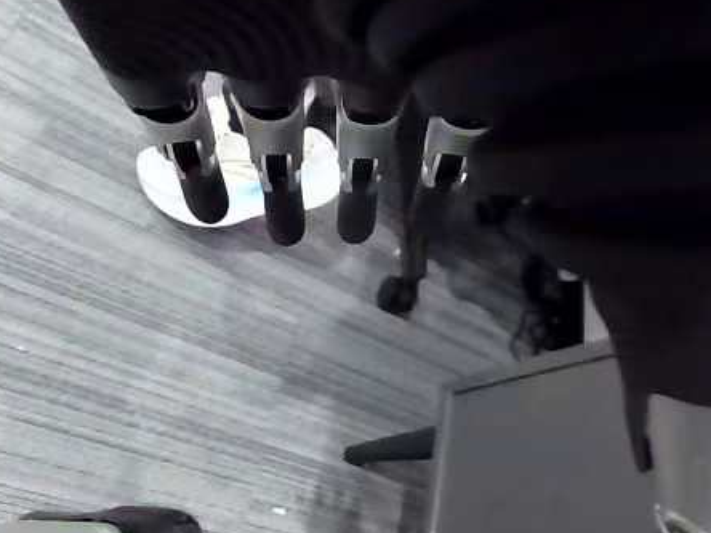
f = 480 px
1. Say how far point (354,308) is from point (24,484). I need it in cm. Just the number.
44.7
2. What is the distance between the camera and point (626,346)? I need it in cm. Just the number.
6.1
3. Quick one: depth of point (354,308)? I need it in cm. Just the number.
74.7
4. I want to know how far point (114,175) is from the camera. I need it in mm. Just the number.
638
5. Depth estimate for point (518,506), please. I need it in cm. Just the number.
36.3
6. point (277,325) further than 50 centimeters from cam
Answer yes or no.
yes
